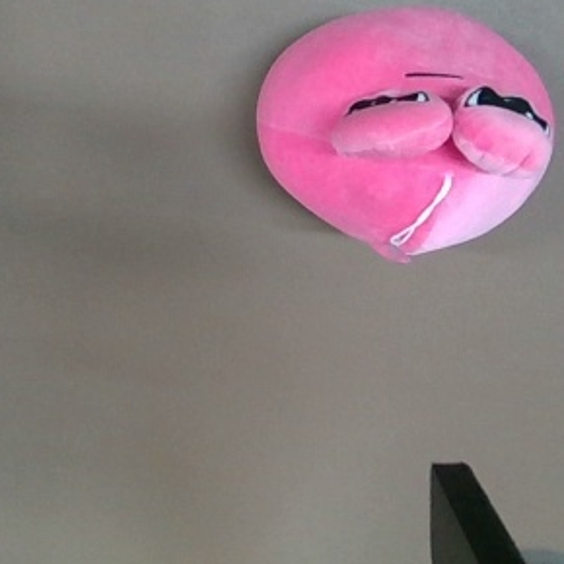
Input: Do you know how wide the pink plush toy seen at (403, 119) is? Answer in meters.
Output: That'd be about 0.172 meters.
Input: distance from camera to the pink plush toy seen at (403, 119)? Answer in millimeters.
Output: Approximately 384 millimeters.
